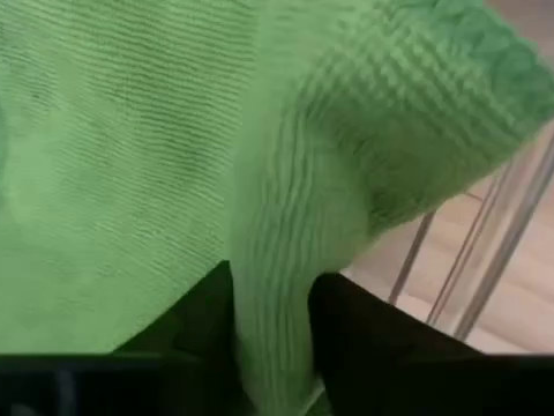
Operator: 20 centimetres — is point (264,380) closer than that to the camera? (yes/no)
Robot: Yes
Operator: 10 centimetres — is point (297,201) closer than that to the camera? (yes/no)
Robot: Yes
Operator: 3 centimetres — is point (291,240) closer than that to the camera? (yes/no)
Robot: No
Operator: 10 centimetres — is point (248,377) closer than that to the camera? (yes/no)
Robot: Yes
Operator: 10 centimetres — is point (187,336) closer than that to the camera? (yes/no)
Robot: Yes
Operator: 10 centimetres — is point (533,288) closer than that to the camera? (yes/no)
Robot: No
